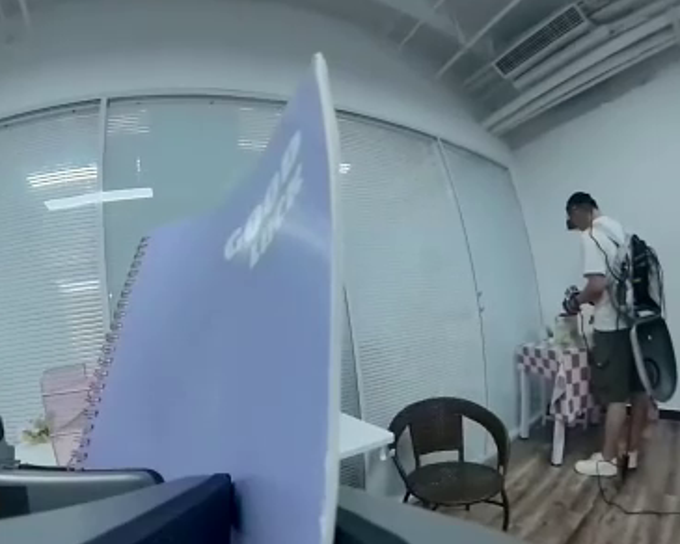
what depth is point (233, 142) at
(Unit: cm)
129.8 centimetres from the camera.
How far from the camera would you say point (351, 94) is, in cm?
181.1 centimetres, roughly.
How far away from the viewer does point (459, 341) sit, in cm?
Roughly 177.4 centimetres from the viewpoint.
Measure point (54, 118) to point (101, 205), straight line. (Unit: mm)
Around 609 millimetres.
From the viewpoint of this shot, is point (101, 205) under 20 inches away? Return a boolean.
false
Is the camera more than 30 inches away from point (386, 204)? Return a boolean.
true
